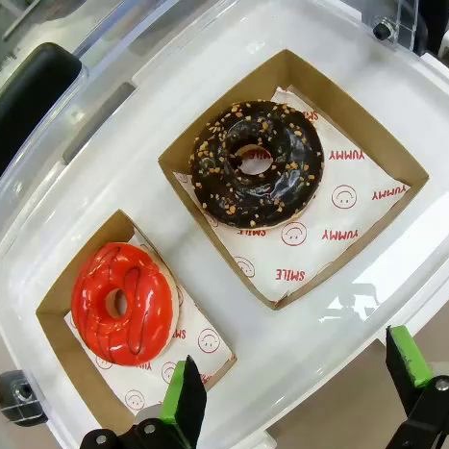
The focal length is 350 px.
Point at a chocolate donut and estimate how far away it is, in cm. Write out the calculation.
Position in the image: (262, 199)
Endpoints: (191, 171), (322, 157)
Apparent size = √((322 - 191)² + (171 - 157)²) = 132 px
Physical size ≈ 9.0 cm
Depth = focal length · physical size / apparent size = 350 · 9.0 / 132 = 23.9 cm
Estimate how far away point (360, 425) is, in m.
0.219
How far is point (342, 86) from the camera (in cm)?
24.3
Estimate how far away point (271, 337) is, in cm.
23.3
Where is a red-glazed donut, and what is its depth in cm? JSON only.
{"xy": [131, 338], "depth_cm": 22.9}
